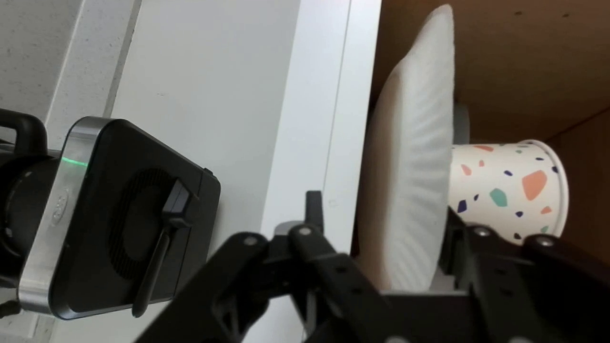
Estimate how far from the lens pixel 43,180 is.
a. 16.8 centimeters
b. 32.2 centimeters
Answer: b.
Estimate how far from the lens pixel 101,93 is.
a. 29.9 centimeters
b. 61.1 centimeters
c. 14.6 centimeters
d. 125.1 centimeters
Answer: b.
Estimate how far from the lens pixel 63,32 is.
a. 30.9 centimeters
b. 7.6 centimeters
c. 15.4 centimeters
d. 62.2 centimeters
Answer: d.
Estimate how far from the lens pixel 469,17 is.
a. 4.3 centimeters
b. 14.2 centimeters
c. 7.8 centimeters
d. 26.0 centimeters
Answer: d.
Estimate how far from the lens pixel 116,107 is.
a. 61.8 centimeters
b. 592.9 centimeters
c. 131.3 centimeters
d. 279.1 centimeters
Answer: a.
Estimate how far from the lens pixel 435,236 is.
a. 7.1 centimeters
b. 14.7 centimeters
c. 3.4 centimeters
Answer: b.
From where this photo was taken, how far away is pixel 92,263?
a. 29.1 centimeters
b. 3.0 centimeters
c. 13.7 centimeters
d. 6.4 centimeters
Answer: a.
How far are pixel 116,107 and pixel 435,236 from each other?
a. 114.6 centimeters
b. 380.1 centimeters
c. 62.9 centimeters
d. 208.7 centimeters
Answer: c.
